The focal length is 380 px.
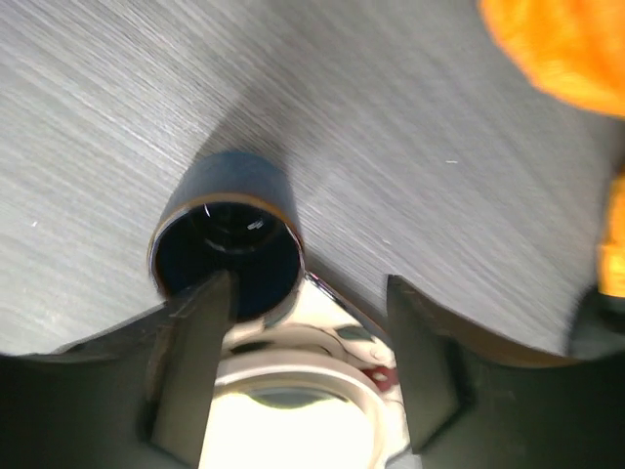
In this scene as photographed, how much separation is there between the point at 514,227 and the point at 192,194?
21.9 cm

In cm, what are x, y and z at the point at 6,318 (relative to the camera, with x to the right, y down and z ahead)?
(-19.8, 5.4, 24.4)

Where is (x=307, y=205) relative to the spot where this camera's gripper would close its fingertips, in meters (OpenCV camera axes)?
(-0.001, -0.035, 0.085)

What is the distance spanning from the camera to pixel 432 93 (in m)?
0.21

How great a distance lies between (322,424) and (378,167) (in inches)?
7.74

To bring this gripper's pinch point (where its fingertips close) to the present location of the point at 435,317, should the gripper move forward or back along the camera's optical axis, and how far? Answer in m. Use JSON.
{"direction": "back", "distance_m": 0.054}

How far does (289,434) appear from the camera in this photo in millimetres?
292

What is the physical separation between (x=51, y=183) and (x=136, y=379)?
0.18 metres

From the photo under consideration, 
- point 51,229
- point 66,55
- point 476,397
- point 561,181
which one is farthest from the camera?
point 561,181

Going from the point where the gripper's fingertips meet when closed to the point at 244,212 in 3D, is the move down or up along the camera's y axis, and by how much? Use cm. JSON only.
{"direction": "up", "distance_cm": 2.9}

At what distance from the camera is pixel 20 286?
235 millimetres

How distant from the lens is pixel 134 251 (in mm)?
233

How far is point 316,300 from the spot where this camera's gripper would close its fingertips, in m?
0.10

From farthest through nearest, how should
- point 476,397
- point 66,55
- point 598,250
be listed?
point 598,250 → point 66,55 → point 476,397

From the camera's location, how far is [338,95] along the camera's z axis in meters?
0.21

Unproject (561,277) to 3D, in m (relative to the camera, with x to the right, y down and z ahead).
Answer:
(0.188, 0.033, 0.289)

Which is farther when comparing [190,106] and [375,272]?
[375,272]

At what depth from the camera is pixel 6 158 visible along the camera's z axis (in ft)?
0.65

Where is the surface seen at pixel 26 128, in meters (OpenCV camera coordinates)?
(-0.147, -0.054, 0.193)

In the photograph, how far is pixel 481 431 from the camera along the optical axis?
6.6 cm

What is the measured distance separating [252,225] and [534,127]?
7.00 inches

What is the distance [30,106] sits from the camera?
0.19m

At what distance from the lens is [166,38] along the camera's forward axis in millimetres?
183

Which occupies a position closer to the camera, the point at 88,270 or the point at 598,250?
the point at 88,270

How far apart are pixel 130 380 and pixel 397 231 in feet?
0.67

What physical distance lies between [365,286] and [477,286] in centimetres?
8.6

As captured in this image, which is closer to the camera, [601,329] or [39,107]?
[39,107]
